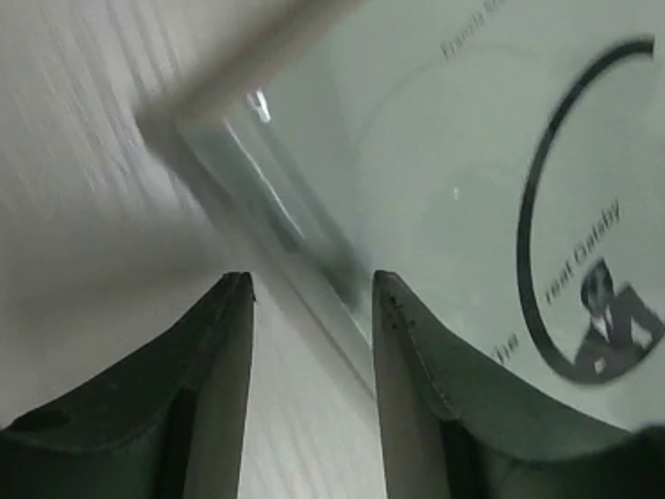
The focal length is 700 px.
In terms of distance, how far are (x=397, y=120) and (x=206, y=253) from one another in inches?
2.01

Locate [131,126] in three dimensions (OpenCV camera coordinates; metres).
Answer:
(-0.040, -0.024, 0.135)

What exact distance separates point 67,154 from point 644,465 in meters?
0.12

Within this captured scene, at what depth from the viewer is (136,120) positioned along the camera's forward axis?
0.444ft

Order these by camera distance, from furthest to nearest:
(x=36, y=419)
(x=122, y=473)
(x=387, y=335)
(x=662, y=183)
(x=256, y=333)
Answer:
(x=662, y=183) → (x=256, y=333) → (x=387, y=335) → (x=36, y=419) → (x=122, y=473)

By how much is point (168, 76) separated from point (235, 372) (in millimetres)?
64

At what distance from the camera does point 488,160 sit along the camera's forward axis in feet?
0.56

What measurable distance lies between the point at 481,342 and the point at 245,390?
0.07 meters

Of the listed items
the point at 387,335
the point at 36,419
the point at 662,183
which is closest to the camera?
the point at 36,419

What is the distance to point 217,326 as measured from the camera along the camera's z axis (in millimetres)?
110

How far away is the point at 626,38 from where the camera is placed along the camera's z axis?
0.20 m

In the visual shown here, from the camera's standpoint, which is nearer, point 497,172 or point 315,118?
point 315,118

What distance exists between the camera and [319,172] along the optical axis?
0.472 ft

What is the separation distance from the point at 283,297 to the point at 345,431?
0.04m

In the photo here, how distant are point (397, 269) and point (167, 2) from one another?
0.08m

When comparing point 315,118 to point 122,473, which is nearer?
point 122,473

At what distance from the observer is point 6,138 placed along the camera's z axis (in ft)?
0.40

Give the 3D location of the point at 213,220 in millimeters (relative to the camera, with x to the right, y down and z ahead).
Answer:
(-26, -6, 151)

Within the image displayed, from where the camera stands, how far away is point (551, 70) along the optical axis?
0.589 feet

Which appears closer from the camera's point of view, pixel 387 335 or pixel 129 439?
pixel 129 439

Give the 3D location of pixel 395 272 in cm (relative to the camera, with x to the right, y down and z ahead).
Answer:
(1.4, 0.5, 16.1)

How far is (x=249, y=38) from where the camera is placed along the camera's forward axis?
14.6 centimetres

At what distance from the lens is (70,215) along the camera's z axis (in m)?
0.13
